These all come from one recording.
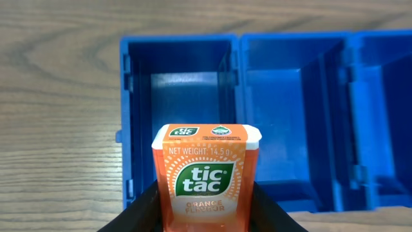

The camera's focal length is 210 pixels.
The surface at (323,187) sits 0.217 m from the camera.
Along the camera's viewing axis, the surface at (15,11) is 0.257 m out.
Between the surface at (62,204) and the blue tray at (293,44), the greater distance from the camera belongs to the surface at (62,204).
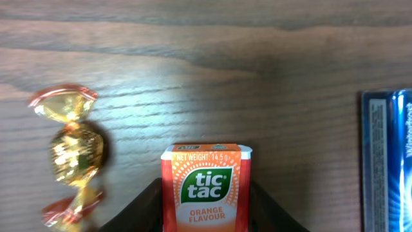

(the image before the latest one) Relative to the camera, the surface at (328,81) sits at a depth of 0.206 m.
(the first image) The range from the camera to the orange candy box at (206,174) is 0.075 m.
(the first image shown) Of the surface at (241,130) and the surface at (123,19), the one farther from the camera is the surface at (123,19).
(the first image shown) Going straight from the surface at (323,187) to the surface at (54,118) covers 0.312 m.
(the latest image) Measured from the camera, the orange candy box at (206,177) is 0.082 m away.
